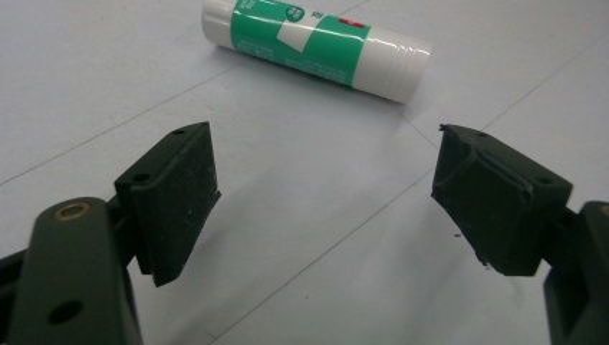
further back: the surface at (184, 22) or the glue stick @ (316, 43): the surface at (184, 22)
distance from the glue stick @ (316, 43) to the surface at (19, 229): 0.129 meters
the surface at (158, 46) camera depth: 0.150 meters
real distance the surface at (188, 321) to the surface at (184, 22): 0.139 meters
range to the surface at (19, 200): 0.113 meters
the surface at (400, 230) z distance from camera: 0.114 meters
the surface at (19, 229) depth estimate: 0.108 meters
